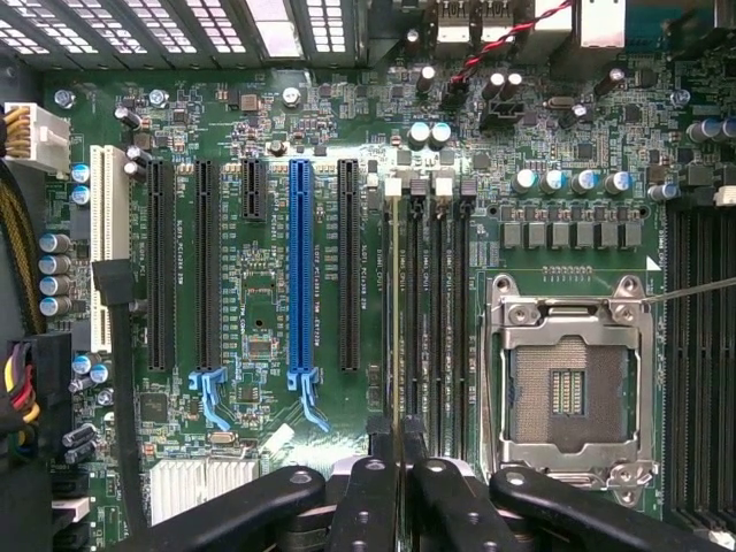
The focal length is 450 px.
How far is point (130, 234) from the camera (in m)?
0.199
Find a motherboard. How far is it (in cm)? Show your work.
Position in the image: (357, 247)
Edge pixels: (48, 311), (664, 284)
Size in pixels = √((664 − 48)² + (311 − 284)²) = 617 px
Actual size ≈ 26.8 cm
Depth = focal length × actual size / size in pixels = 450 × 26.8 / 617 = 19.5 cm
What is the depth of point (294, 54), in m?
0.188
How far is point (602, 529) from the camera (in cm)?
8.4
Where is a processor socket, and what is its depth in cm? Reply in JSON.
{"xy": [570, 357], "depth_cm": 19.6}
